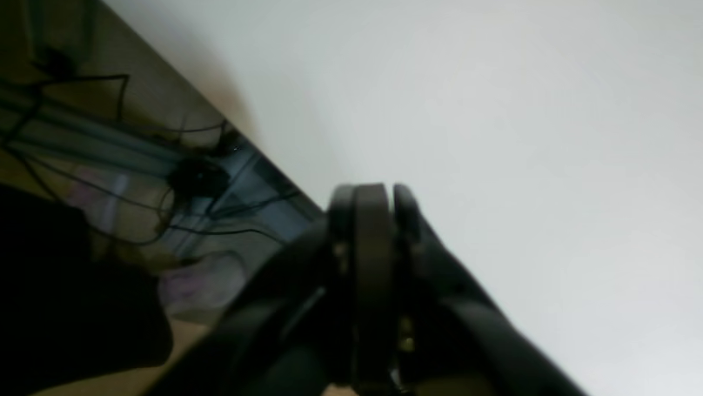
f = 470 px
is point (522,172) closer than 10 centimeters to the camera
no
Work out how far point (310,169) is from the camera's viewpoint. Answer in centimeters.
19.2 centimeters
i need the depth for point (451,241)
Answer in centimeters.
18.1 centimeters
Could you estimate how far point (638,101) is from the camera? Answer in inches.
7.0 inches
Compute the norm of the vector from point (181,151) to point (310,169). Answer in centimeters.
59.0 centimeters
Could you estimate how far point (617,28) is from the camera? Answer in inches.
7.1 inches
